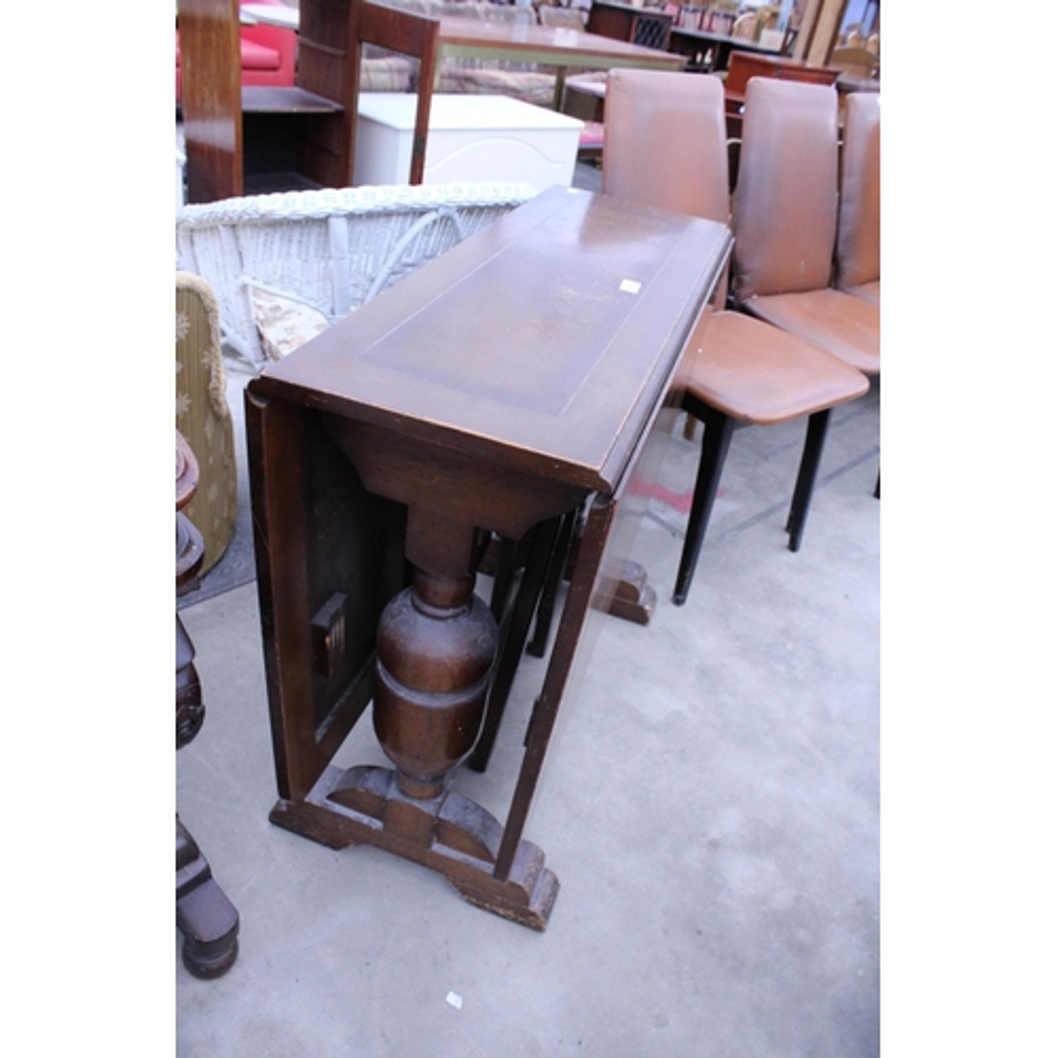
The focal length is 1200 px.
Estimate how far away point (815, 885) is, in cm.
203.0
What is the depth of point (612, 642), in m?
2.453
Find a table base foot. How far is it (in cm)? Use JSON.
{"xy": [426, 838], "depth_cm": 187.5}
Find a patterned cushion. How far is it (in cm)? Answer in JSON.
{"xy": [204, 413], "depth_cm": 218.0}
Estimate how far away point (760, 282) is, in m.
2.831
